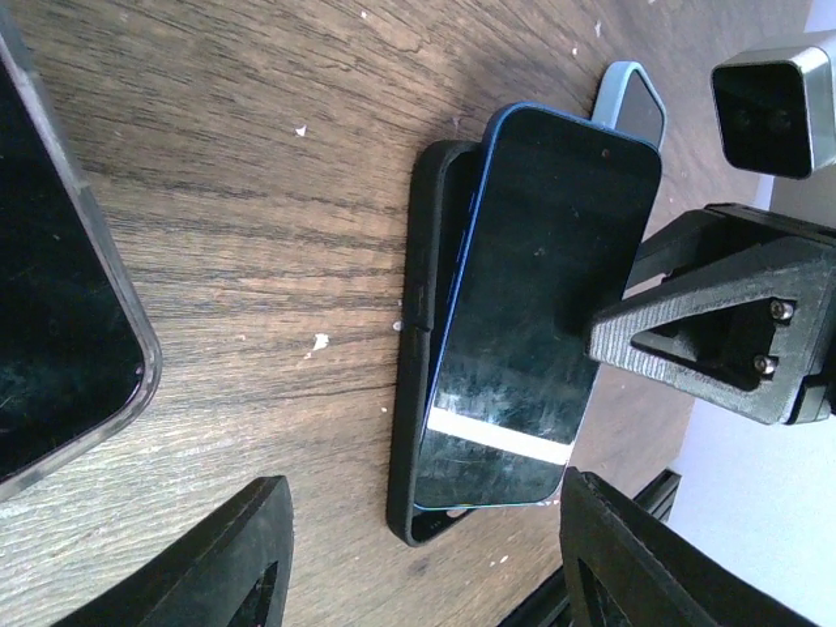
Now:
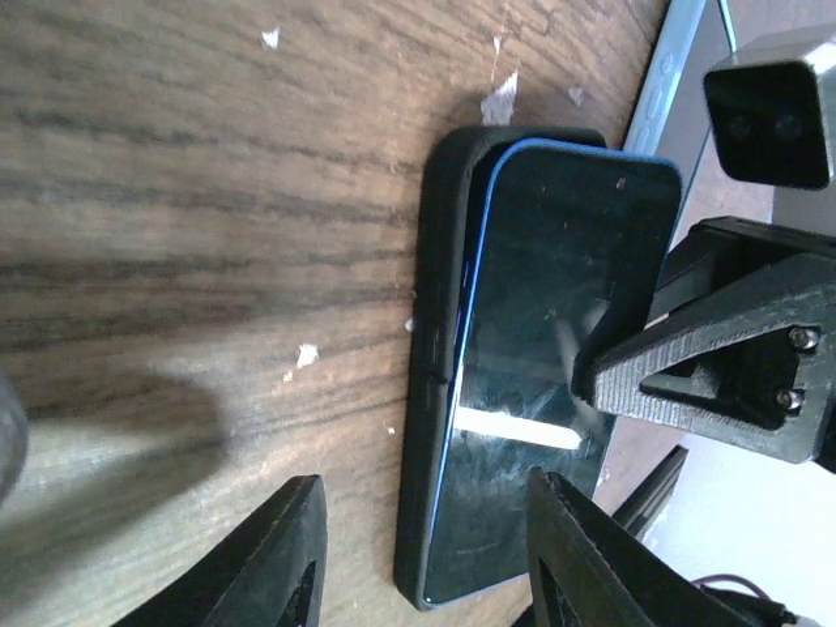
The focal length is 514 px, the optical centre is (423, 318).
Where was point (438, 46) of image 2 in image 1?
[411, 127]
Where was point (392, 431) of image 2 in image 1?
[384, 410]
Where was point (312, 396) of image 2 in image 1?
[325, 373]
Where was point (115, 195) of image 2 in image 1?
[208, 228]
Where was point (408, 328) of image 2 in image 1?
[395, 328]
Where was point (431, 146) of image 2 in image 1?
[408, 195]
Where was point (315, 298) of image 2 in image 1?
[327, 300]
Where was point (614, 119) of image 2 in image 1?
hidden
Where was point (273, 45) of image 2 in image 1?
[302, 135]
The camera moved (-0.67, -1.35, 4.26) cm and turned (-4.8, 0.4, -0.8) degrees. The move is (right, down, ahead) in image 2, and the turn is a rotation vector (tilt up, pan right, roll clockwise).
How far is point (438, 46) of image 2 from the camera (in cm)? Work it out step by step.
In image 1: (411, 127)
Lens distortion: small
With the camera's turn undone = (411, 127) rotated by (4.8, -0.4, 0.8) degrees = (410, 76)
Shift in y = 76 - 46 = 30 px
Pixels from centre = 76 - 318 = -242 px
Depth = (focal length × move down - pixels from centre × move ahead) / shift = (514 × (-1.35) - (-242) × 4.26) / 30 = (-693.9 - (-1030.92)) / 30 = 337.02 / 30 = 11.2 cm
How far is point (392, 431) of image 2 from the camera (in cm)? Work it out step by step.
In image 1: (384, 410)
Lens distortion: small
With the camera's turn undone = (384, 410) rotated by (4.8, -0.4, 0.8) degrees = (380, 366)
Shift in y = 366 - 431 = -65 px
Pixels from centre = 366 - 318 = 48 px
Depth = (focal length × move down - pixels from centre × move ahead) / shift = (514 × (-1.35) - 48 × 4.26) / (-65) = (-693.9 - 204.48) / (-65) = -898.38 / (-65) = 13.8 cm
